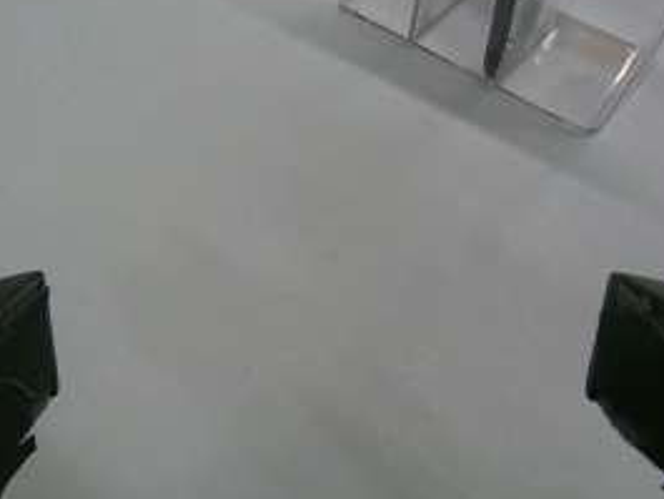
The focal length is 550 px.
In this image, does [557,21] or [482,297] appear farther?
[557,21]

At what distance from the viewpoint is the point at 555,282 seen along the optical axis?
19.2 centimetres

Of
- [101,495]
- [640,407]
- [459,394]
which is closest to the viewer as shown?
[640,407]

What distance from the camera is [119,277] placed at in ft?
0.608

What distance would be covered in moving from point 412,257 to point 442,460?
68 mm

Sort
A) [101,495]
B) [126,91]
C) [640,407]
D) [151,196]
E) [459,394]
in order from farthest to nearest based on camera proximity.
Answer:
[126,91] → [151,196] → [459,394] → [101,495] → [640,407]

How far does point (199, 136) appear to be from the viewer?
218 millimetres

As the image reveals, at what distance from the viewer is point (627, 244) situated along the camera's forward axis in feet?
0.657

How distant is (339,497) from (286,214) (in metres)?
0.098

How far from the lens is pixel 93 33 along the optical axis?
0.247m

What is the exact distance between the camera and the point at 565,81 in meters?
0.234

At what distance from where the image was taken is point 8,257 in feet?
0.615

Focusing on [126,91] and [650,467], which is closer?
[650,467]

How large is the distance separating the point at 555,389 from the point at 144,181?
160 mm

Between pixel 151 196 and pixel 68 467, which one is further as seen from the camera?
pixel 151 196

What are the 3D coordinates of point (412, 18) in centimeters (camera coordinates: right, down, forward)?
(3.2, -9.6, 23.4)

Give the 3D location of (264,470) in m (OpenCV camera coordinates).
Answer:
(-0.020, 0.065, 0.156)

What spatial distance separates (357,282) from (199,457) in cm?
7.7

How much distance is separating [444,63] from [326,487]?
0.576 ft

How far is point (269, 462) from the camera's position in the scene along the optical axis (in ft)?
0.517

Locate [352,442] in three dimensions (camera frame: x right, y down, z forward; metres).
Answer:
(0.006, 0.057, 0.162)

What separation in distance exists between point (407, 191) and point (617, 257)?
0.074m

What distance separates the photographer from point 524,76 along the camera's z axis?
0.767 feet
